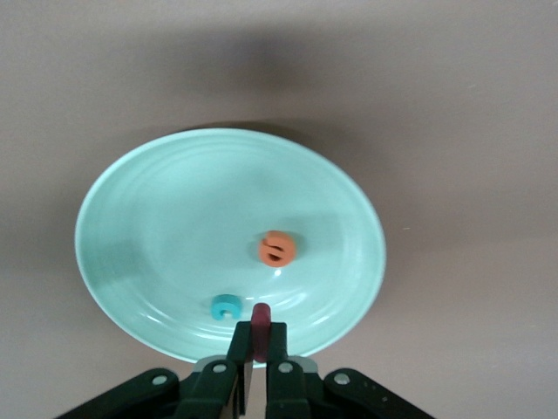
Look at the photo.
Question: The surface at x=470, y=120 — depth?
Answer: About 8 inches

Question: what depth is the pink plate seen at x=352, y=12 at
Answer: Not in view

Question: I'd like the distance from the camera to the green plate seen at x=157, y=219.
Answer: About 9 inches

